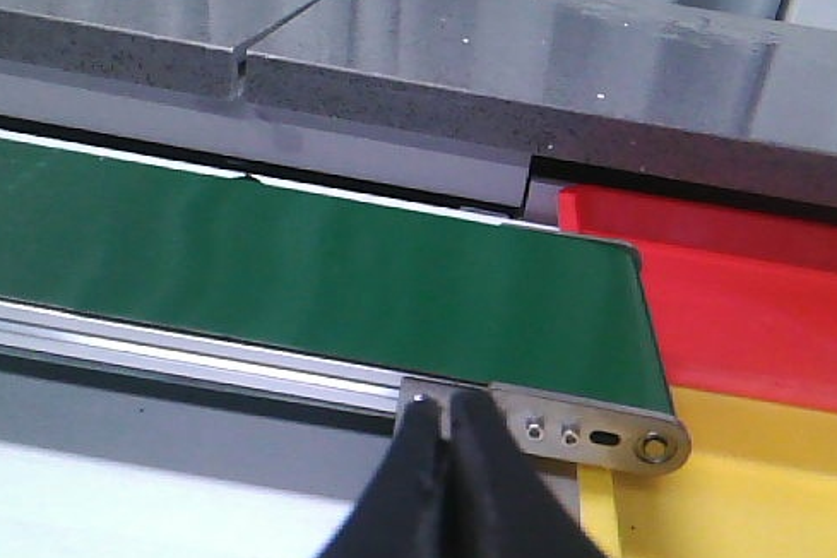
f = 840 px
- Tool tip moves 10 centimetres along its heading. Still short of the yellow tray seen at 807,526 afterwards?
- yes
- How much do the fingers need to go left or right to get in line with the yellow tray seen at 807,526?
- right by 16.0 centimetres
- How much should the hand move up or down, in its own frame, to line up with the yellow tray seen at 807,526?
- down by 18.4 centimetres
